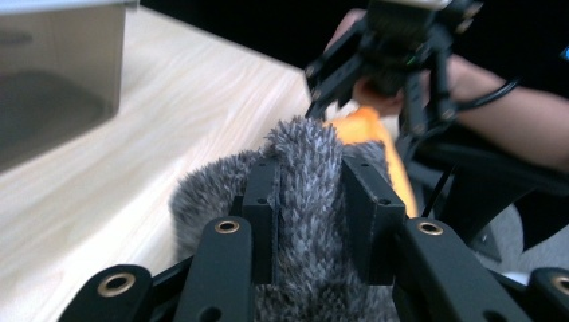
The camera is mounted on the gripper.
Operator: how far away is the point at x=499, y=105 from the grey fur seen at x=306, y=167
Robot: Roughly 34.0 cm
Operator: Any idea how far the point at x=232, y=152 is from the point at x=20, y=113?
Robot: Roughly 17.0 cm
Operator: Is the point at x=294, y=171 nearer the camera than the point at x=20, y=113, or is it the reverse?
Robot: The point at x=294, y=171
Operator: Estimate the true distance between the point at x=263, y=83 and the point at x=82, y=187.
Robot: Roughly 29.0 cm
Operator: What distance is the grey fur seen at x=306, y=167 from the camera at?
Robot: Roughly 10.0 cm
